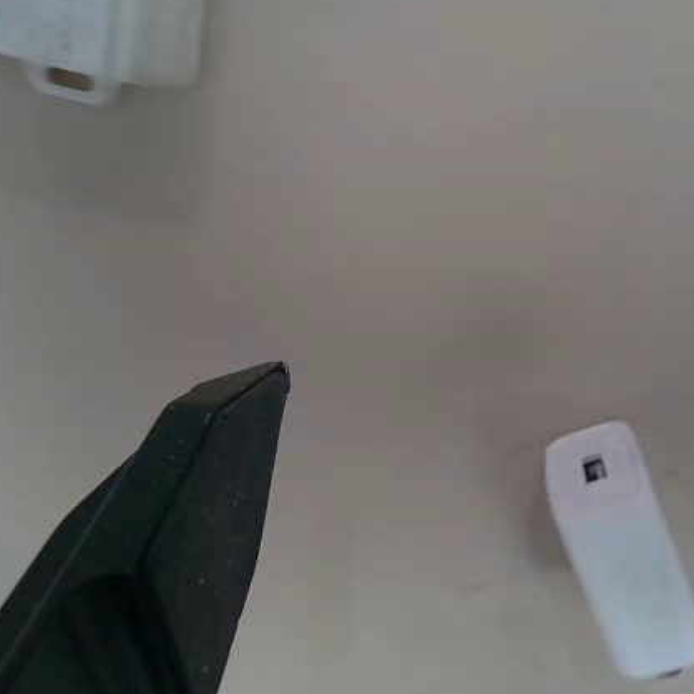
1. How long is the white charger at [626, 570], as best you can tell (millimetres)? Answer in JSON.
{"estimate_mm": 61}
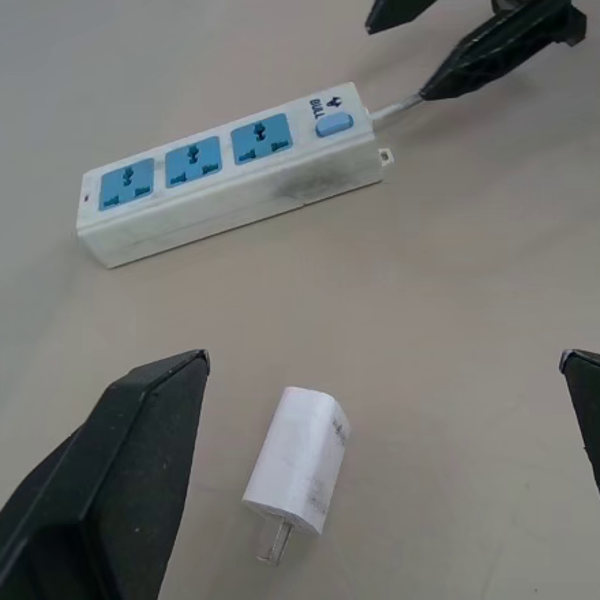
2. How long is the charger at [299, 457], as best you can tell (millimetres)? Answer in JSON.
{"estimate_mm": 71}
